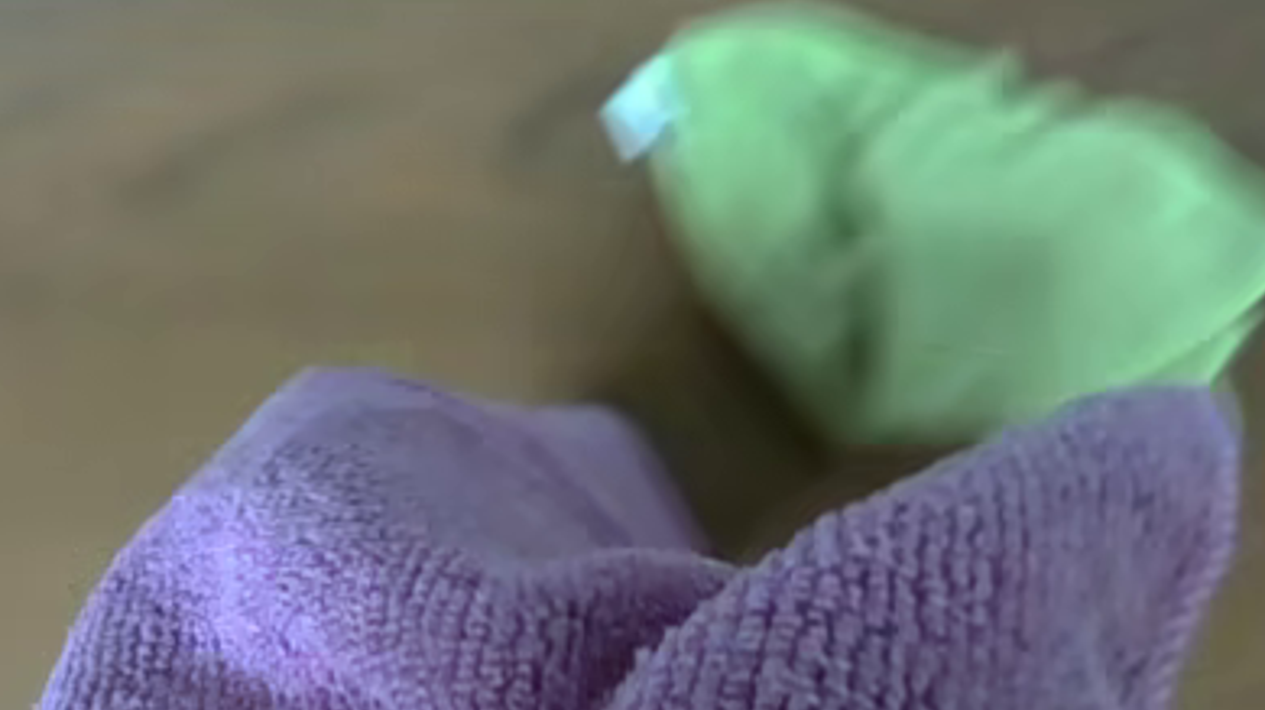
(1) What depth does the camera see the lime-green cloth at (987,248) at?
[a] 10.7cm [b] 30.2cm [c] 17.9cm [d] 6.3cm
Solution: b
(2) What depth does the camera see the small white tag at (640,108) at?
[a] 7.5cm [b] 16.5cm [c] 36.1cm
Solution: c
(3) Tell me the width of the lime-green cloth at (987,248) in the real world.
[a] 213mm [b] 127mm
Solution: b
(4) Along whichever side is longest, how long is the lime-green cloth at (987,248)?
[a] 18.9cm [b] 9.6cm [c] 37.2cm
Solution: a
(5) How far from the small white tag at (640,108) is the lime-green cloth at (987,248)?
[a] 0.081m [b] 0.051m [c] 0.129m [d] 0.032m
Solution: c
